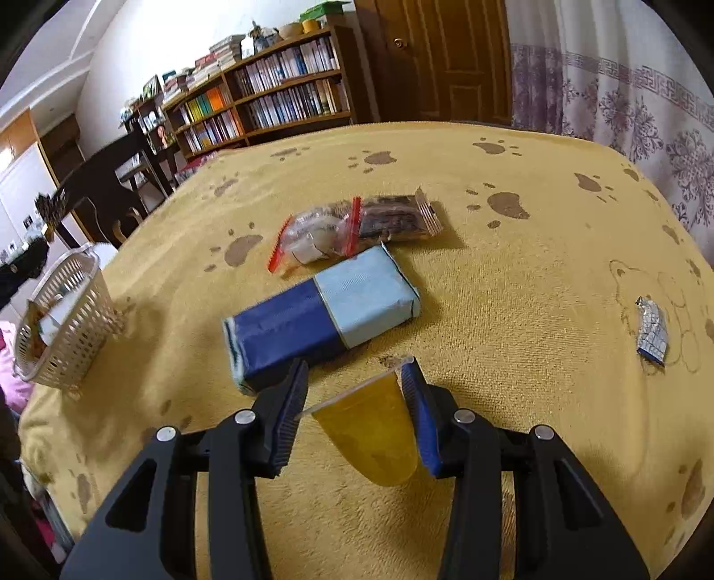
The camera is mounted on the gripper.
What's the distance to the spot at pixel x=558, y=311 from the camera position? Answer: The spot at pixel x=558, y=311 appears at a camera distance of 13.4 cm.
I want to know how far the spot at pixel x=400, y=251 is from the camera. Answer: In camera coordinates, the spot at pixel x=400, y=251 has a depth of 19.3 cm.
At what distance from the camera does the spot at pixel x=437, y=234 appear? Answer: Relative to the camera, the spot at pixel x=437, y=234 sits at a depth of 19.7 cm.
